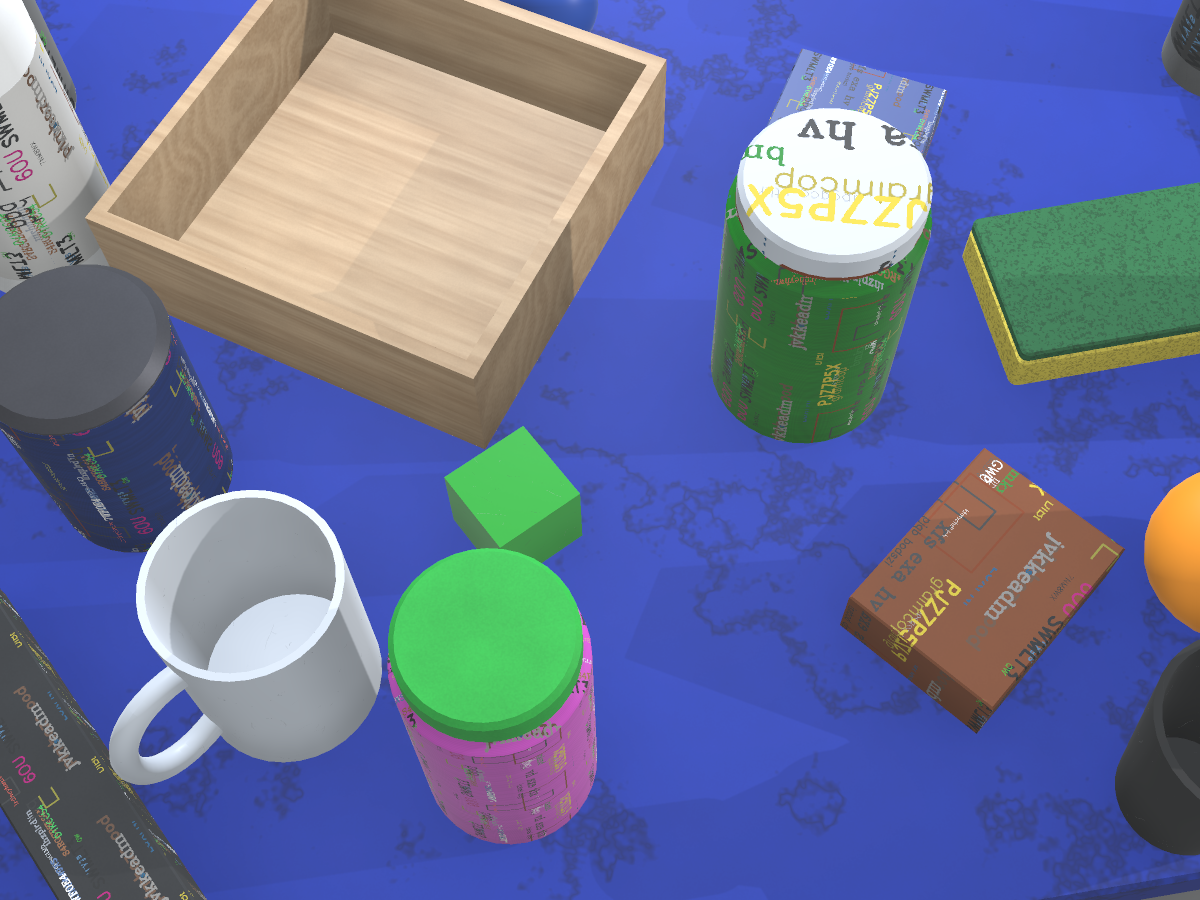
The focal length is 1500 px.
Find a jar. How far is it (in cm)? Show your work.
Position in the image: (496, 693)
Edges: (395, 701), (593, 691)
Apparent size = √((593 − 395)² + (701 − 691)²) = 198 px
Real size ≈ 6.3 cm
Distance from the camera = focal length × real size ÷ apparent size = 1500 × 6.3 ÷ 198 = 47.7 cm
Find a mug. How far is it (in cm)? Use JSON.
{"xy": [245, 617], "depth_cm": 61.2}
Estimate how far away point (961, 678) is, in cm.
56.9
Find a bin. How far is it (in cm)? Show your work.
Position in the image: (391, 193)
Edges: (187, 89), (594, 262)
Apparent size = √((594 − 187)² + (262 − 89)²) = 442 px
Real size ≈ 19.7 cm
Distance from the camera = focal length × real size ÷ apparent size = 1500 × 19.7 ÷ 442 = 66.9 cm
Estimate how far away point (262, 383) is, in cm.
67.0
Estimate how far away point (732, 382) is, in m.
0.632
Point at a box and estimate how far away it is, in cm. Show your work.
Position in the image: (979, 588)
Edges: (904, 675), (1051, 497)
Apparent size = √((1051 − 904)² + (675 − 497)²) = 231 px
Real size ≈ 9.3 cm
Distance from the camera = focal length × real size ÷ apparent size = 1500 × 9.3 ÷ 231 = 60.4 cm
